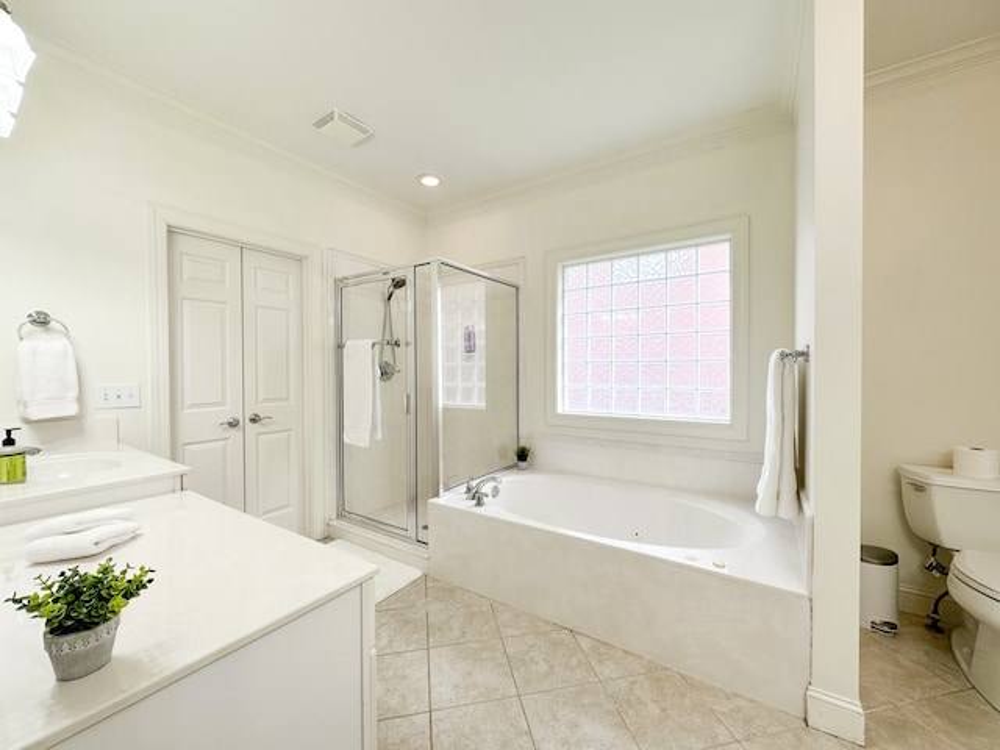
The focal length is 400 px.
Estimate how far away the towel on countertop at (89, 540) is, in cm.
95.2
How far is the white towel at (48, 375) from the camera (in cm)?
166.2
